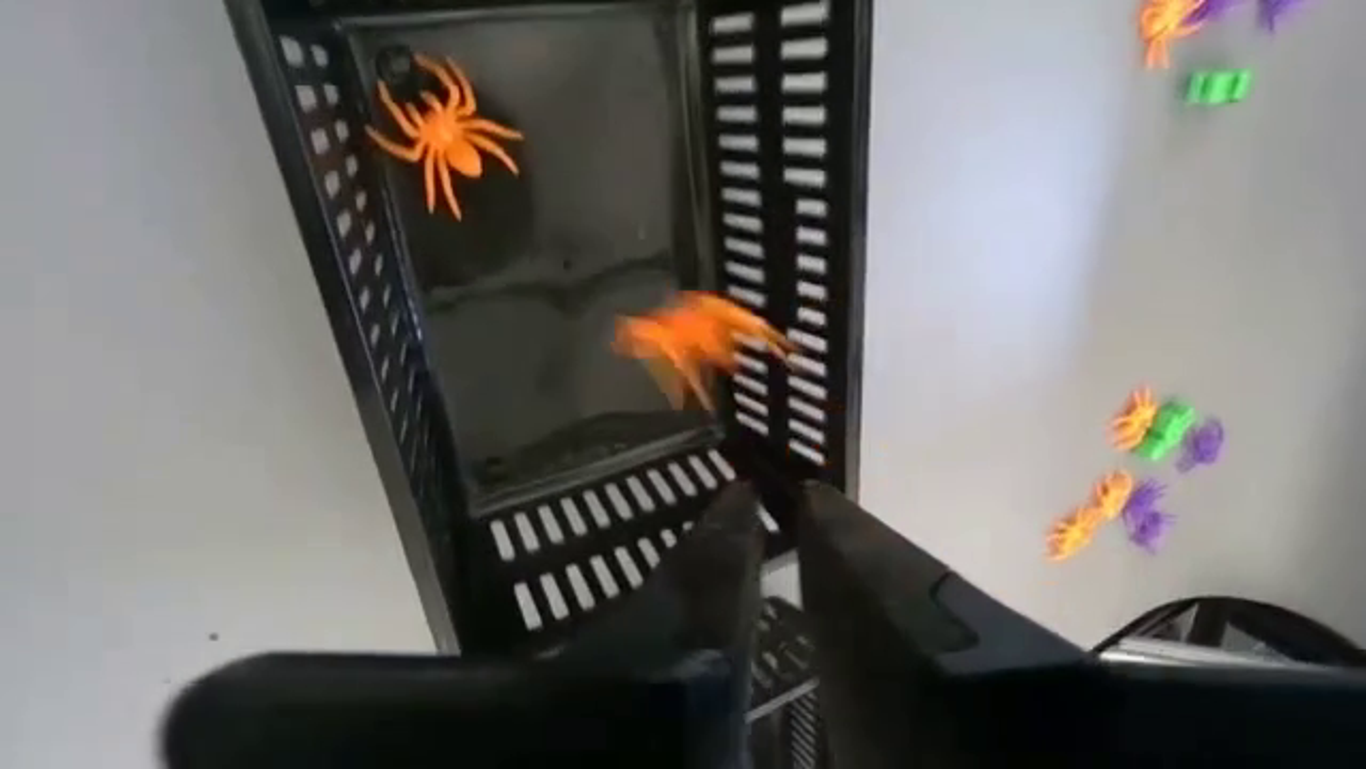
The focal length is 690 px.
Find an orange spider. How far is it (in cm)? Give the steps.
Location: (679, 340)
Edge pixels: (659, 381), (734, 306)
Size in the image = sqrt((734 - 659)^2 + (381 - 306)^2) = 106 px
Physical size ≈ 3.3 cm
Distance = focal length * physical size / size in the image = 690 * 3.3 / 106 = 21.5 cm
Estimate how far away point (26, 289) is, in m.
0.139
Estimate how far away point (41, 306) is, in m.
0.141
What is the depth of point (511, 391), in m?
0.192
